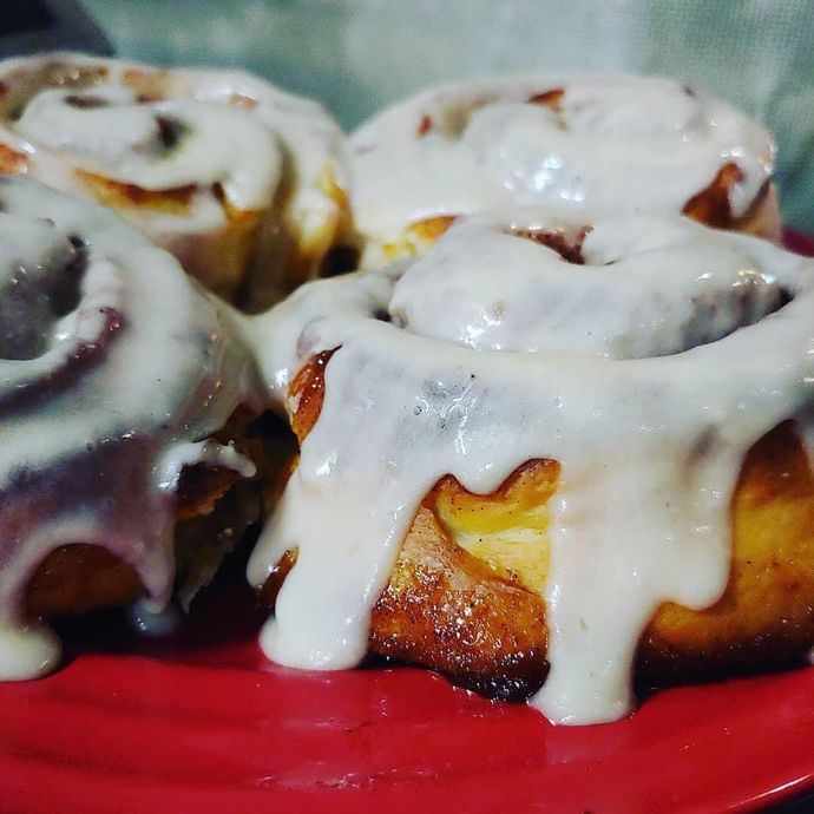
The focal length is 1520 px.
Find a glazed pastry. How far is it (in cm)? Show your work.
Position in the image: (556, 157)
Endpoints: (354, 164), (772, 150)
Size in the image = √((772 - 354)² + (164 - 150)²) = 418 px
Real size ≈ 8.2 cm
Depth = focal length × real size / size in the image = 1520 × 8.2 / 418 = 29.8 cm
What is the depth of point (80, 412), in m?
0.221
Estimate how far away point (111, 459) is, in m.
0.221
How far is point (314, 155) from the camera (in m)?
0.306
